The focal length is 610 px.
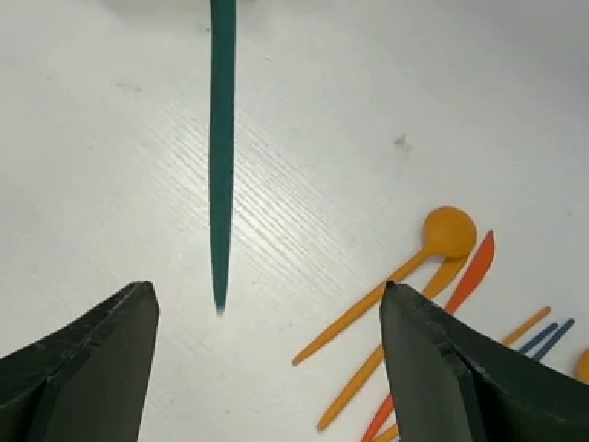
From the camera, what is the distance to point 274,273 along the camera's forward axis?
0.453m

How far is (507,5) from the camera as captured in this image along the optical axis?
0.536 m

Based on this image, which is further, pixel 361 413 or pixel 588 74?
pixel 588 74

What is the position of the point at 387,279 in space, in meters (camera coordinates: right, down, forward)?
(0.069, 0.043, 0.453)

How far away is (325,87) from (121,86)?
0.555ft

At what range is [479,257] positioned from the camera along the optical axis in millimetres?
464

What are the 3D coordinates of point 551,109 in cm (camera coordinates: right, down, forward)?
(21.3, -9.3, 50.7)

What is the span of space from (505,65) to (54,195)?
0.388 meters

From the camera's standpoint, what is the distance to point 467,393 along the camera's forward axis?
83 mm

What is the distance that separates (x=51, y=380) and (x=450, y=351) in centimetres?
6.1

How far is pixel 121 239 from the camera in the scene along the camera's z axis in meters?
0.454

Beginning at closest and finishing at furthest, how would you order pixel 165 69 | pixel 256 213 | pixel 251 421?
pixel 251 421
pixel 256 213
pixel 165 69

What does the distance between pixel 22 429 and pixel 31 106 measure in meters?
0.468

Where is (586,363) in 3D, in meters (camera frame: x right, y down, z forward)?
(0.208, 0.102, 0.440)

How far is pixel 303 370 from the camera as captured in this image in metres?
0.433

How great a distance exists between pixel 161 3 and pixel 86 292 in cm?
25.8

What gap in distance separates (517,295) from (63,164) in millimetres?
364

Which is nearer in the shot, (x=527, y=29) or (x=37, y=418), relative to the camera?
(x=37, y=418)

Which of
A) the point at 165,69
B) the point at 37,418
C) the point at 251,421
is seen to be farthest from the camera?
the point at 165,69

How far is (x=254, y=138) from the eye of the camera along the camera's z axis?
0.485 metres

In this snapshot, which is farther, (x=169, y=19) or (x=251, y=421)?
(x=169, y=19)

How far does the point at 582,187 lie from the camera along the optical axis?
487 mm

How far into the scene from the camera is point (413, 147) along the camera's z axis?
1.607 ft
